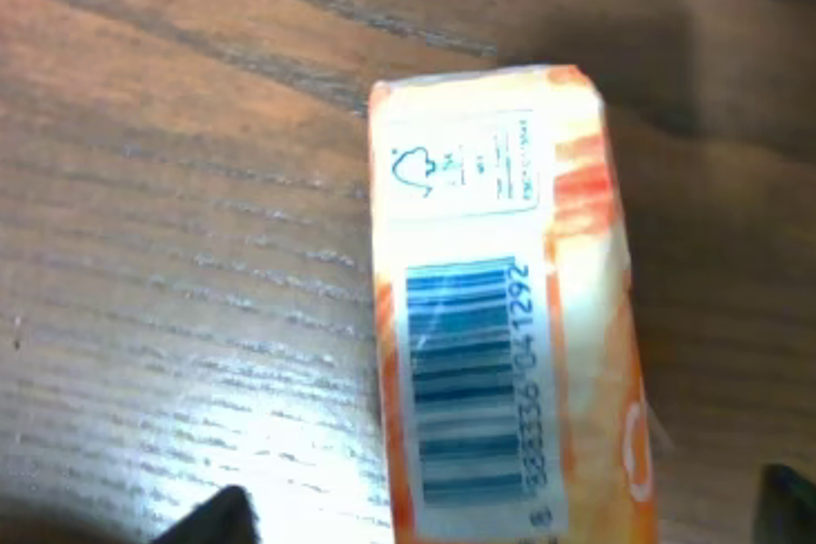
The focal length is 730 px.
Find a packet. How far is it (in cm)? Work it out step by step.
Position in the image: (509, 366)
Edge pixels: (383, 390), (638, 368)
Span in pixels = √((638 − 383)² + (390 − 368)²) = 256 px
True span ≈ 2.7 cm
Distance = focal length × true span ÷ span in pixels = 730 × 2.7 ÷ 256 = 7.7 cm
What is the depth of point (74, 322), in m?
0.129
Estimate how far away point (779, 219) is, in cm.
12.5
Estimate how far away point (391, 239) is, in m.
0.076
